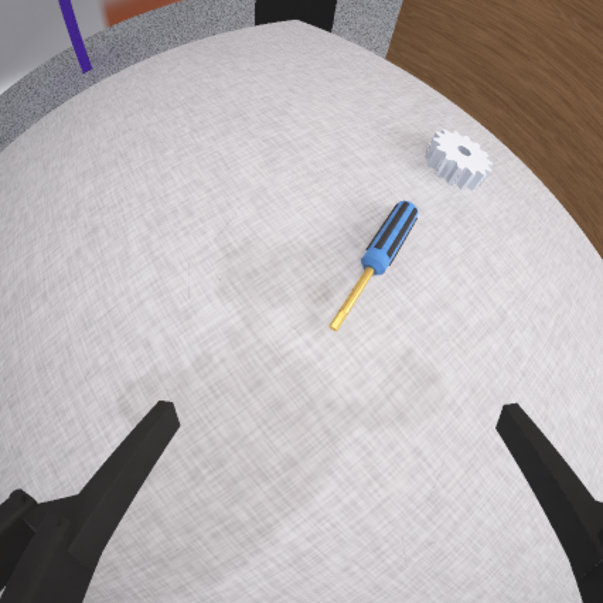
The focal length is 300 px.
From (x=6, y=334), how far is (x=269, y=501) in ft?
0.70

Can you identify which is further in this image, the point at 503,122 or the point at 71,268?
the point at 503,122

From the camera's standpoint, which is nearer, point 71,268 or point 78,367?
point 78,367

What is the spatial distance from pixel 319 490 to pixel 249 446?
40 mm

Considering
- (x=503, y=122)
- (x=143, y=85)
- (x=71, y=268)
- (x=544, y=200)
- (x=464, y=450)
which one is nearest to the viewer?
(x=464, y=450)

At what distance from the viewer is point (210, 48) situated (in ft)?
0.90

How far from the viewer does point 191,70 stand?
250mm

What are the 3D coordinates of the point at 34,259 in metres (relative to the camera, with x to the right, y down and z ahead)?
(-0.203, -0.033, 0.159)

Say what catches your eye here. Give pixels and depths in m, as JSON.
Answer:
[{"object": "gear", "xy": [457, 163], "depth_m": 0.180}, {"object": "screwdriver", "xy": [380, 254], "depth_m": 0.152}]

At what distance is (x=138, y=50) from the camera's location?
1483mm

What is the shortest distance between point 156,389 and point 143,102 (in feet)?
0.91

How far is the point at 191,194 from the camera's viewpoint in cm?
18.0

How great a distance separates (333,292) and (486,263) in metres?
0.11

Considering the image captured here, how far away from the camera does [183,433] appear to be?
12.9 cm

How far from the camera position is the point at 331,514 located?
0.12 meters

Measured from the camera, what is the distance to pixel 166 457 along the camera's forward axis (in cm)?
12.4

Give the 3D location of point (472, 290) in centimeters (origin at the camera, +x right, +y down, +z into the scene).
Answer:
(10.7, -0.7, 16.5)

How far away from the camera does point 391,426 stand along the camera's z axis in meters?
0.13
